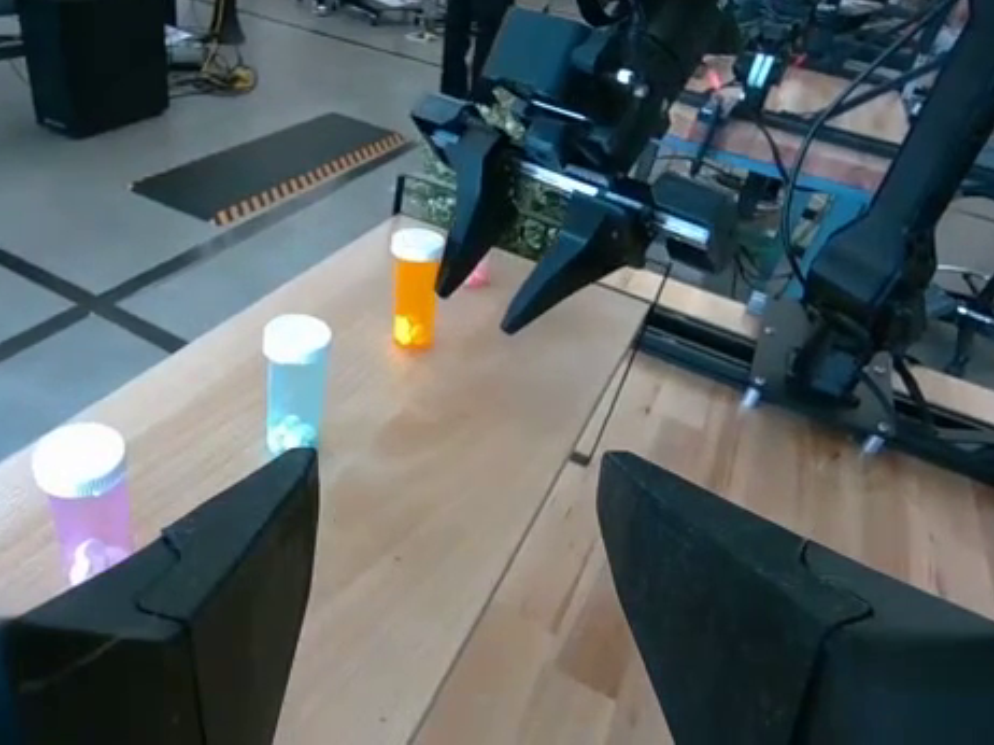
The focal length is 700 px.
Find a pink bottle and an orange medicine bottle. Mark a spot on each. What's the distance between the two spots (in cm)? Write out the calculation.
Pink bottle: pixel (82, 451), depth ≈ 21.1 cm
Orange medicine bottle: pixel (416, 242), depth ≈ 36.1 cm
Difference in the image plane ≈ 13.6 cm
Depth difference = 36.1 − 21.1 = 15.0 cm
Total distance = √(difference in the image plane² + depth difference²) = √(13.6² + 15.0²) = 20.2 cm
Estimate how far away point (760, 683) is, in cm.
6.9
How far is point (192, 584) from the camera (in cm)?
6.3
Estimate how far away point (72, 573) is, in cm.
23.5
